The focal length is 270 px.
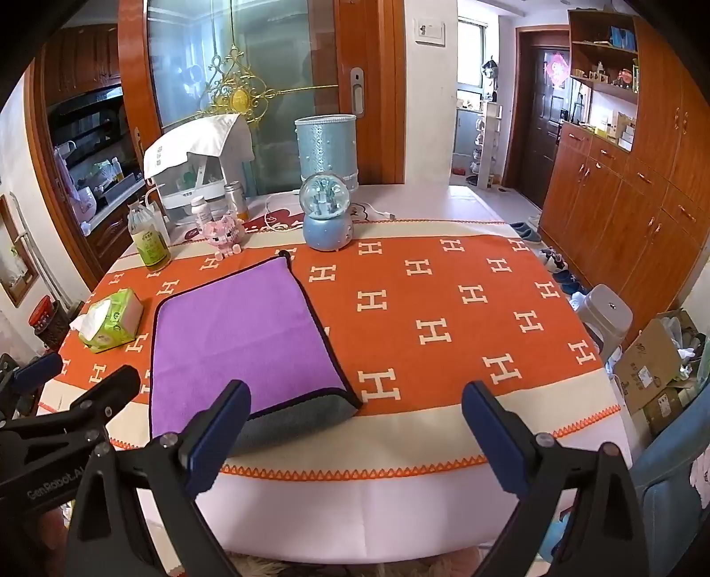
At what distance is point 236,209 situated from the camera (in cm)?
62.8

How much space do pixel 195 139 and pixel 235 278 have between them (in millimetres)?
414

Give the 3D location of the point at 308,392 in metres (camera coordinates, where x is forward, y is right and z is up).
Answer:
(0.322, -0.060, -0.108)

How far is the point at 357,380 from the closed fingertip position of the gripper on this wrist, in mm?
216

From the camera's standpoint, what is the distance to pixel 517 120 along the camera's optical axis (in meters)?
2.132

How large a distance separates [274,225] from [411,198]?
1.252 ft

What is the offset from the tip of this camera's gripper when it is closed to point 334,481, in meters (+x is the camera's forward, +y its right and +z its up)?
(0.118, -0.024, -0.153)

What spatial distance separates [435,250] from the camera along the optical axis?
20.78 inches

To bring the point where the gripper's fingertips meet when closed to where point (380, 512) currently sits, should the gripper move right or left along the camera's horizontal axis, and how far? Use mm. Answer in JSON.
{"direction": "right", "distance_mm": 24}

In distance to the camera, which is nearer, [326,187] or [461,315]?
[461,315]

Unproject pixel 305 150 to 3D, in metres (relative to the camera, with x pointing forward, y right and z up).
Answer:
(0.511, -0.109, 0.335)

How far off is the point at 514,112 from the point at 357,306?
3.255m

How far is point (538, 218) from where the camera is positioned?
2.164 meters

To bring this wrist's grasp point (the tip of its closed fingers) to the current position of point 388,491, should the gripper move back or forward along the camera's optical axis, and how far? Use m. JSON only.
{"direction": "forward", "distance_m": 0.108}

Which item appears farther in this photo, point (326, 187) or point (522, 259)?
point (522, 259)

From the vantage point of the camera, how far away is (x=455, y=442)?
27.0 cm

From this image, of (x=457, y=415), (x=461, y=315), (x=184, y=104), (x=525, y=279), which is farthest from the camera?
(x=184, y=104)

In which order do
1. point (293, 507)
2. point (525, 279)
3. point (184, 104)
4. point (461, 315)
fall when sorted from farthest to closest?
point (184, 104), point (525, 279), point (461, 315), point (293, 507)

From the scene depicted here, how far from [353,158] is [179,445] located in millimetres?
602

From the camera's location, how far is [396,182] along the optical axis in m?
0.808

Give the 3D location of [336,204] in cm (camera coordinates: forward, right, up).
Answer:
(48.7, -3.7, 18.9)

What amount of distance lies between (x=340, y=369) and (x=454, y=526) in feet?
0.794

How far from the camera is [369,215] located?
2.099 ft

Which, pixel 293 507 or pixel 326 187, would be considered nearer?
pixel 293 507

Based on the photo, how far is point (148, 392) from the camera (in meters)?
0.314

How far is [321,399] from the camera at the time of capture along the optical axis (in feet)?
0.965

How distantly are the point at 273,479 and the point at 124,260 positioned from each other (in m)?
0.782
